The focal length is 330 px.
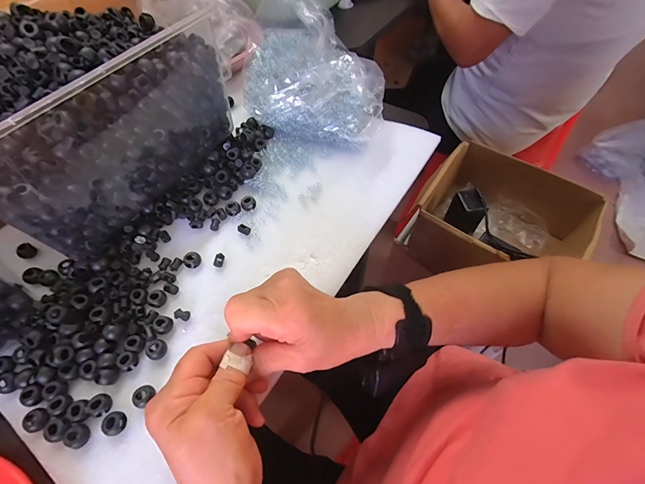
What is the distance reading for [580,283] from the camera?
0.288m

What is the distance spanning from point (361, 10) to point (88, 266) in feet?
2.260

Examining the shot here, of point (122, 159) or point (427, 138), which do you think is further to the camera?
point (427, 138)

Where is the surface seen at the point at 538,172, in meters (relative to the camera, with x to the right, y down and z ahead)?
(0.420, -0.135, 0.635)

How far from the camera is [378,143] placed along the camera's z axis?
1.463 feet

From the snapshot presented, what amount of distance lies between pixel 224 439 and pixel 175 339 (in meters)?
0.137

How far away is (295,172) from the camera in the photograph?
0.421m

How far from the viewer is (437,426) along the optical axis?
290mm

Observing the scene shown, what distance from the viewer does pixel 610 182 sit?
1.442 meters

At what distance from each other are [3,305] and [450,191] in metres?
0.796

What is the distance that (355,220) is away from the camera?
388 millimetres

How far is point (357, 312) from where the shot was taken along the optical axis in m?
0.275

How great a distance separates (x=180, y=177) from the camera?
15.94 inches

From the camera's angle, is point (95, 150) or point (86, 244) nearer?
point (95, 150)

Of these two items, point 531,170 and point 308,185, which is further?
point 531,170

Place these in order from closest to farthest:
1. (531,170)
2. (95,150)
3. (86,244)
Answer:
(95,150), (86,244), (531,170)

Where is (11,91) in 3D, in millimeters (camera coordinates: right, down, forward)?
(-267, -129, 281)

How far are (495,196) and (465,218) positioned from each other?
12.6 centimetres

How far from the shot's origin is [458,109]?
0.767 meters

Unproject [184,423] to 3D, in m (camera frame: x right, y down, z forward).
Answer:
(-0.086, 0.113, 0.203)

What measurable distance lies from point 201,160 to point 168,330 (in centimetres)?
21.6

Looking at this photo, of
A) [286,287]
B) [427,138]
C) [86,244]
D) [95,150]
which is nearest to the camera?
[286,287]

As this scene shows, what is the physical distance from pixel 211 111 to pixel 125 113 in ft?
0.363
